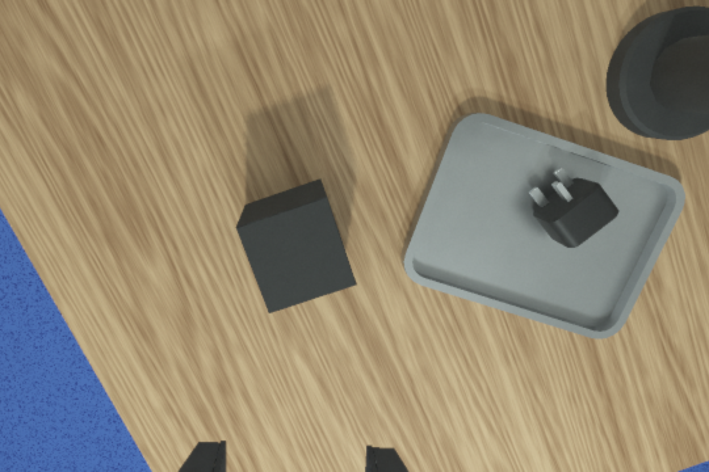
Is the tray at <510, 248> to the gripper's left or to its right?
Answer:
Right
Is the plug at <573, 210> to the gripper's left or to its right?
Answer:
Right
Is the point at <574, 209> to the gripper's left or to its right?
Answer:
Right
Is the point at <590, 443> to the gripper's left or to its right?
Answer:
Right
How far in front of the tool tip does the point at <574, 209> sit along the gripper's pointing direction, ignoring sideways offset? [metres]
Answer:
About 0.263 m
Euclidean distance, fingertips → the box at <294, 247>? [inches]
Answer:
About 8.8 in
